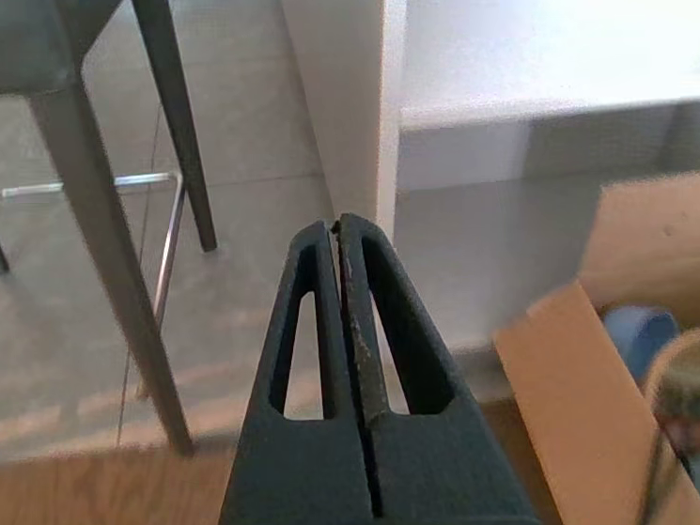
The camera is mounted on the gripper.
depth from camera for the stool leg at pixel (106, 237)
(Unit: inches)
I'd say 21.5 inches.
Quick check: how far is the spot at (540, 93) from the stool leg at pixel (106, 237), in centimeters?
Around 41.7 centimeters.
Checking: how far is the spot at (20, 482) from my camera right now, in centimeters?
Roughly 75.9 centimeters.
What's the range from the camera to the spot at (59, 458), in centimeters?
The depth is 78.4 centimeters.
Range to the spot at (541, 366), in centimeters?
Roughly 69.0 centimeters from the viewpoint.
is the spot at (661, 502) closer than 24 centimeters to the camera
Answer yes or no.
No.
